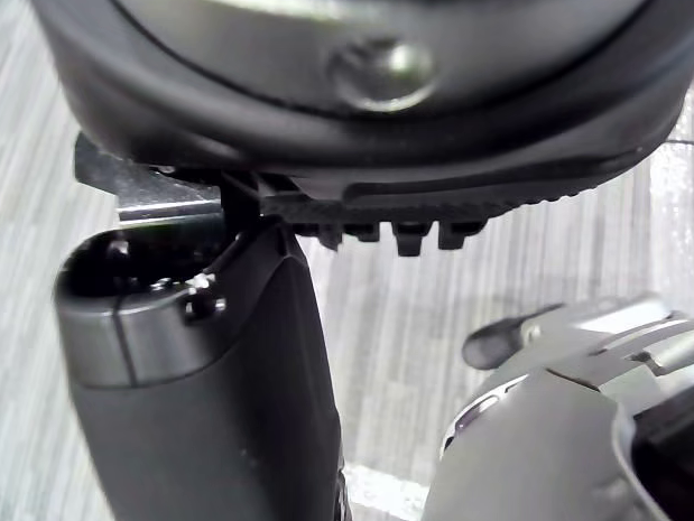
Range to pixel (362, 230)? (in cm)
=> approx. 8.7 centimeters
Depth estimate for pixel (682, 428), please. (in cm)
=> approx. 5.1 centimeters
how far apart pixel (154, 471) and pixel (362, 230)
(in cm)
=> approx. 6.2 centimeters
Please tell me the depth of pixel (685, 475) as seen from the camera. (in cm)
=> approx. 4.5 centimeters
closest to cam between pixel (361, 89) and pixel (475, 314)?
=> pixel (361, 89)
